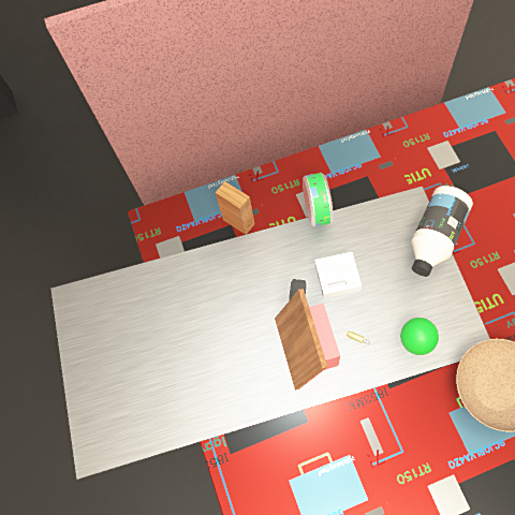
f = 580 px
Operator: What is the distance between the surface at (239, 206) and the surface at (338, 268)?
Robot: approx. 0.186m
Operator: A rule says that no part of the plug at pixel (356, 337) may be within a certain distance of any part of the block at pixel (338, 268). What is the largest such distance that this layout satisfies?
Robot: approx. 0.062m
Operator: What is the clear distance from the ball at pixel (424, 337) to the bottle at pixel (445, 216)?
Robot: approx. 0.071m
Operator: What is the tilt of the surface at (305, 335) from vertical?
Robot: approx. 23°
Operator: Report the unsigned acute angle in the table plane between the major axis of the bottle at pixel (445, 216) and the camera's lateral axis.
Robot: approx. 62°
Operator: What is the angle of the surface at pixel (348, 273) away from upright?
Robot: approx. 90°
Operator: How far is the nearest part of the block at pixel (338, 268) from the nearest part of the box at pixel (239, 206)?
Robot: approx. 0.127m
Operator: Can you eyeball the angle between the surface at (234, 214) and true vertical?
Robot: approx. 0°
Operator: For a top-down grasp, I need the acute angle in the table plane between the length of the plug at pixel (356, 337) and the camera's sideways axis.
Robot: approx. 27°
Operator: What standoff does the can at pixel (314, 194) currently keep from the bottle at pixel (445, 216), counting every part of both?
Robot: approx. 0.131m
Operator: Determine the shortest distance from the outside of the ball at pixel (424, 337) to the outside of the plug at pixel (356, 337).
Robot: approx. 0.047m
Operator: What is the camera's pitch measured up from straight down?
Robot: approx. 24°
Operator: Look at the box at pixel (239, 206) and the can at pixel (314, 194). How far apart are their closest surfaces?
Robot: approx. 0.091m
